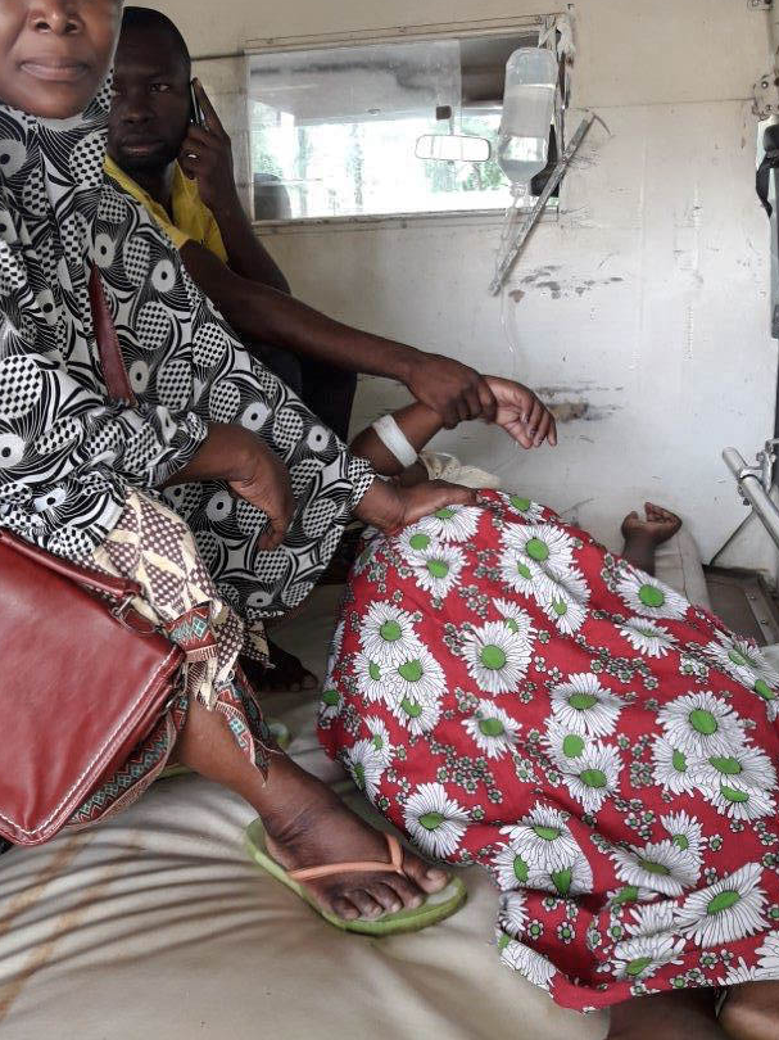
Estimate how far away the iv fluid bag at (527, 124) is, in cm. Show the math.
Endpoints: (536, 47), (519, 185)
Physical size ≈ 36.7 cm
Size in the image = √((536 - 519)² + (185 - 47)²) = 139 px
Focal length ≈ 1110 px
Depth = focal length × physical size / size in the image = 1110 × 36.7 / 139 = 293.1 cm
